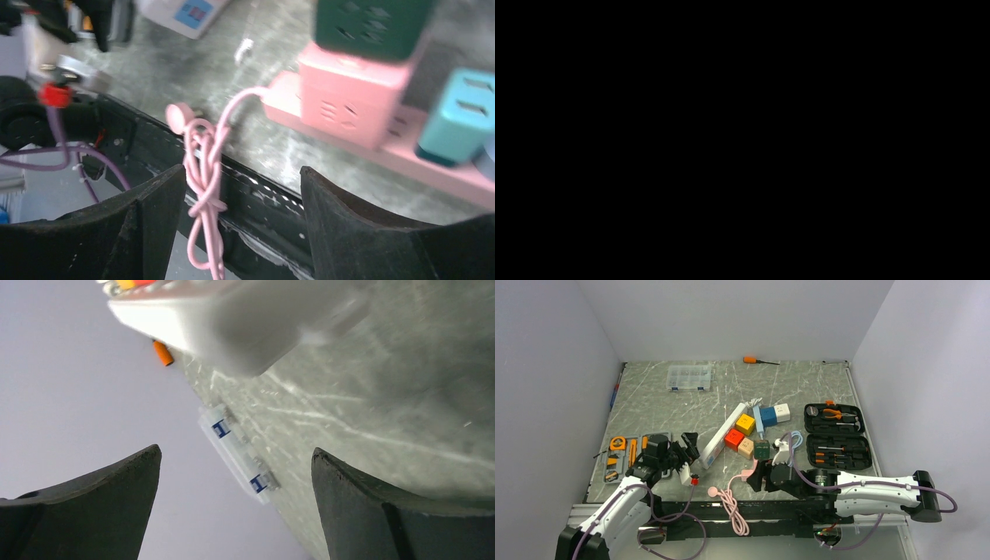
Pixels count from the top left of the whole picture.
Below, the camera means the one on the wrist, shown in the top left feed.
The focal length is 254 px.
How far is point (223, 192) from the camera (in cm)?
30.4
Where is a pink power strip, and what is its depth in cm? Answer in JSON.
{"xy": [408, 160], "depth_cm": 17.0}
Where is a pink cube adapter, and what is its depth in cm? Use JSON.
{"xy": [344, 99], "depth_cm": 15.4}
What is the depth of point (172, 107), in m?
0.291
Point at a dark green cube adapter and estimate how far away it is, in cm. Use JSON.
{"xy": [373, 26], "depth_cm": 12.4}
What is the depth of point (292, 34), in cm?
25.4
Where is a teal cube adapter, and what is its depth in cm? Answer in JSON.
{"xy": [461, 117], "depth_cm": 12.8}
